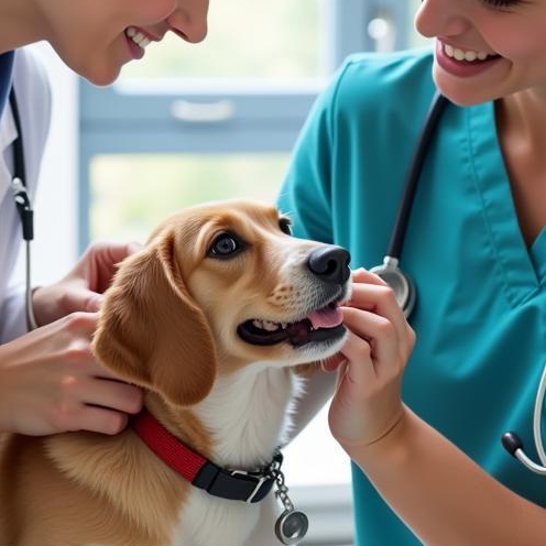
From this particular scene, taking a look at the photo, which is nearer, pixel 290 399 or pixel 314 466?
pixel 290 399

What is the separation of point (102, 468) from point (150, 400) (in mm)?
84

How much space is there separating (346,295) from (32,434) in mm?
312

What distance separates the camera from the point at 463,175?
63.2 inches

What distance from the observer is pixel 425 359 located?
1539 mm

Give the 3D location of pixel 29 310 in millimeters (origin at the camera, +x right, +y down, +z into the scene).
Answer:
(-257, 40, 1473)

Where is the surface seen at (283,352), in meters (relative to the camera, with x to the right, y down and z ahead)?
(0.01, 0.07, 1.29)

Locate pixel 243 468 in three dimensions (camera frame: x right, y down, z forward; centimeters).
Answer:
(-3, 18, 132)

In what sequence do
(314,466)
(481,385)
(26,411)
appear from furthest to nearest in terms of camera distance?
(314,466), (481,385), (26,411)

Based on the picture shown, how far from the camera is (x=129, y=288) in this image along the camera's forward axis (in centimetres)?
129

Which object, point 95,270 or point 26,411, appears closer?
point 26,411

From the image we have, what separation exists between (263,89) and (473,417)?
190cm

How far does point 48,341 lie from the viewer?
1.27m

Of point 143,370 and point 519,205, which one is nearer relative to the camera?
point 143,370

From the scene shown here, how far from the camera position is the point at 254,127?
3.29 meters

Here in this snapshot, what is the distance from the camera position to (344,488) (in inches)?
104

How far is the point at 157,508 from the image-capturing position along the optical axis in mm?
1256

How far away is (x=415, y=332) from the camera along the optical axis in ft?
4.90

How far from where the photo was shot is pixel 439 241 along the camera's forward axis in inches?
62.4

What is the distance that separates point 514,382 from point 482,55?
13.6 inches

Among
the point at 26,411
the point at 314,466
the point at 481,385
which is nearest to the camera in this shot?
the point at 26,411

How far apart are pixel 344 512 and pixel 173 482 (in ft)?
4.80

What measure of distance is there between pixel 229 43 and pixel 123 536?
7.30ft
